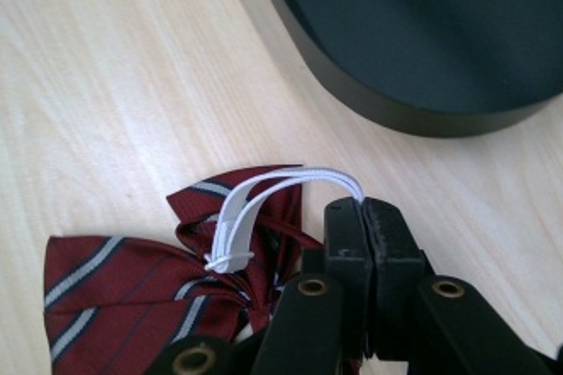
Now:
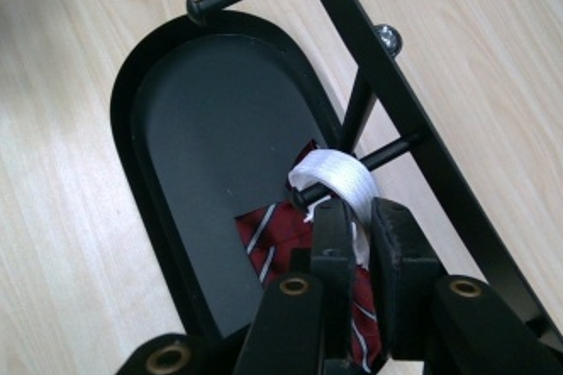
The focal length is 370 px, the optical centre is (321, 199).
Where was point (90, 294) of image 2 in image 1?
[133, 17]
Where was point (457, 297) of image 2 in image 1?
on the gripper
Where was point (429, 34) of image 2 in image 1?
out of view
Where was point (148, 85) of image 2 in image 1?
out of view
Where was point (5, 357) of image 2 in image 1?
[20, 106]
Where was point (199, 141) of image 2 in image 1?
out of view
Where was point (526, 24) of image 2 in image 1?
out of view
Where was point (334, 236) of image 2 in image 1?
on the gripper
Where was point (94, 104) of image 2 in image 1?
out of view
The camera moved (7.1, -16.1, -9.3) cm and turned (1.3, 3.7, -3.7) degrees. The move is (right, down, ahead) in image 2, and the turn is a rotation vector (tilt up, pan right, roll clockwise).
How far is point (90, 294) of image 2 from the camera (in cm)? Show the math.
Same point in image 1: (133, 17)
Lens distortion: small
With the camera's turn undone = (133, 17) rotated by (-1.3, -3.7, 3.7) degrees = (117, 8)
Shift in y = 8 - 294 = -286 px
Pixels from centre = 8 - 199 = -191 px
Depth = (focal length * move down - pixels from centre * move ahead) / shift = (370 * (-16.1) - (-191) * (-9.3)) / (-286) = (-5957 - 1776.3) / (-286) = -7733.3 / (-286) = 27.0 cm
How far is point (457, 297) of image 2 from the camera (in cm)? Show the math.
Same point in image 1: it moves with the camera, so can't triangulate
Depth: about 6.5 cm
